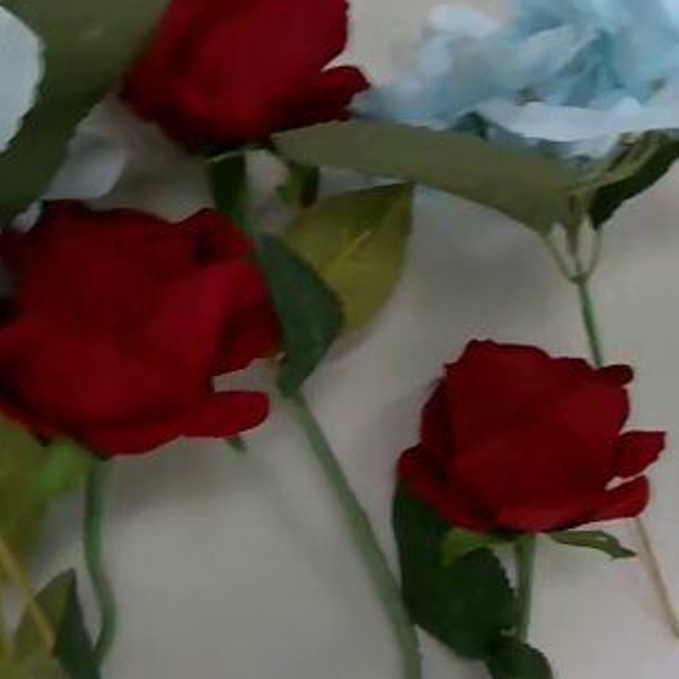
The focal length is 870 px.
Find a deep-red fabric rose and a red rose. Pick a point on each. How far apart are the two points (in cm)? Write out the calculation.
Deep-red fabric rose: pixel (496, 434), depth: about 28.8 cm
Red rose: pixel (98, 330), depth: about 21.5 cm
Gap across the image: about 12.2 cm
Depth gap = 28.8 - 21.5 = 7.3 cm
Distance = sqrt(gap across the image^2 + depth gap^2) = sqrt(12.2^2 + 7.3^2) = 14.2 cm
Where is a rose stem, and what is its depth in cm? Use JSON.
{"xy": [388, 591], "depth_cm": 31.0}
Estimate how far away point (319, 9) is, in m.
0.261
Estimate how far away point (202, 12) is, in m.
0.245
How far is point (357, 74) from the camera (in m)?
0.283
